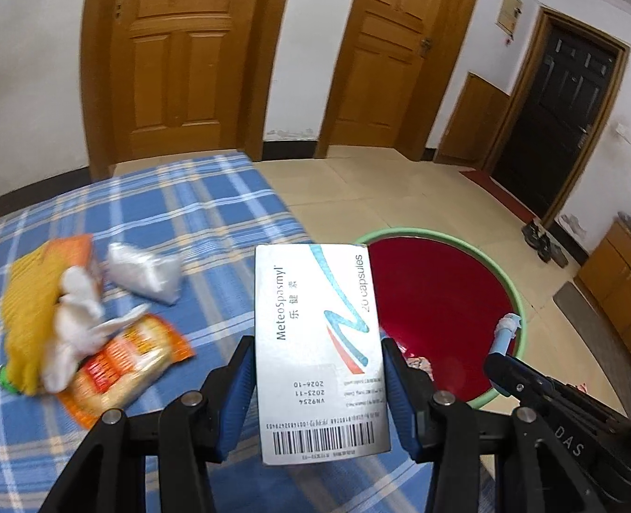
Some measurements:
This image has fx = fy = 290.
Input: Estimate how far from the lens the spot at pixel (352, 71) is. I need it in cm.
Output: 161.5 centimeters
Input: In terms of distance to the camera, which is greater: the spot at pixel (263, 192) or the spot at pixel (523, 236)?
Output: the spot at pixel (523, 236)
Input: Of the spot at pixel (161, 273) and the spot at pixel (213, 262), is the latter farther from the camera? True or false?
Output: true
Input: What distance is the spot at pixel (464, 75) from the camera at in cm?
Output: 170.7 centimeters
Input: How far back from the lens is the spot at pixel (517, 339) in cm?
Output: 26.1 centimeters
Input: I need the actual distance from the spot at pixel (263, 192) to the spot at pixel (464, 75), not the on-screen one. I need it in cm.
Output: 228.8 centimeters
